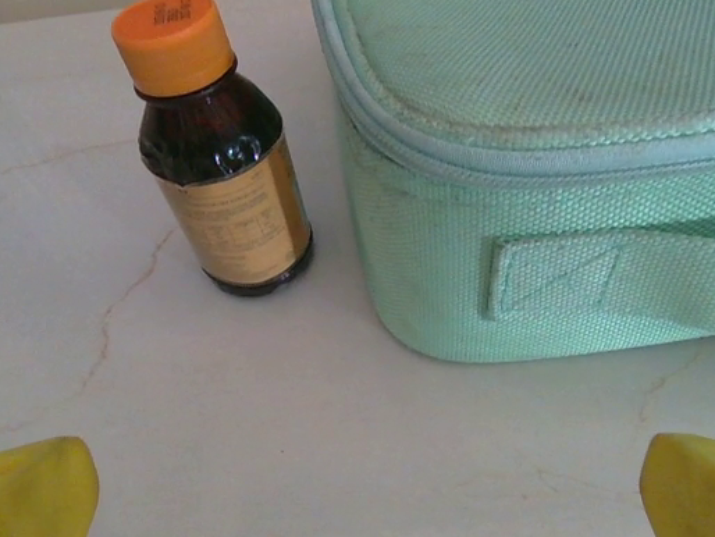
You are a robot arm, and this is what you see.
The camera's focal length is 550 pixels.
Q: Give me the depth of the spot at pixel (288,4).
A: 36.3 cm
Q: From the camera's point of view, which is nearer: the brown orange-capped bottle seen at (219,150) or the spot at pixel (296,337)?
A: the brown orange-capped bottle seen at (219,150)
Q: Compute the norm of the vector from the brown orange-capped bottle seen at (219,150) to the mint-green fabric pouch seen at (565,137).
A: 9.6 cm
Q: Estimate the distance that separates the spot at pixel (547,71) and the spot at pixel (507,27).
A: 2.3 cm
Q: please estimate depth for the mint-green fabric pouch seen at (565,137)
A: 11.3 cm
